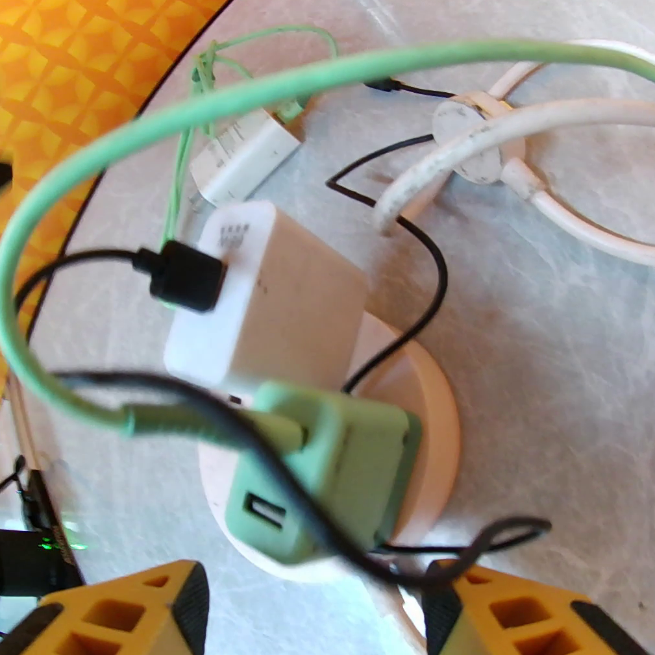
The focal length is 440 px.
1. From this camera angle, which side of the round white socket at (437,443) should you avoid searching to find the white cube plug at (274,300): left or right?
right
2. If the white cube plug at (274,300) is handed over to where the round white socket at (437,443) sits, which way does it travel in the image, right or left?
right
